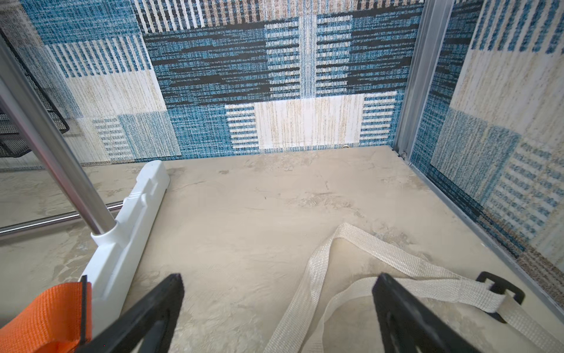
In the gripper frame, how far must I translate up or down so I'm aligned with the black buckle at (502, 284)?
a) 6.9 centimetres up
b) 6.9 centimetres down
b) 6.9 centimetres down
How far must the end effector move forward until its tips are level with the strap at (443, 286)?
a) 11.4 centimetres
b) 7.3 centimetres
b) 7.3 centimetres
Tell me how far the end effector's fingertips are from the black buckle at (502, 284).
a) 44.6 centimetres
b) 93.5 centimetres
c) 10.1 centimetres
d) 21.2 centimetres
d) 21.2 centimetres
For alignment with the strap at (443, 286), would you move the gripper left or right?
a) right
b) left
a) right
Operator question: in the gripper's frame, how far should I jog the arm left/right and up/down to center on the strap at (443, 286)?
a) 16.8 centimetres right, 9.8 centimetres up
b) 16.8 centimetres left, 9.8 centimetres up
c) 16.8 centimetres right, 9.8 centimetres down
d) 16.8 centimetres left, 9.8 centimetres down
c) 16.8 centimetres right, 9.8 centimetres down
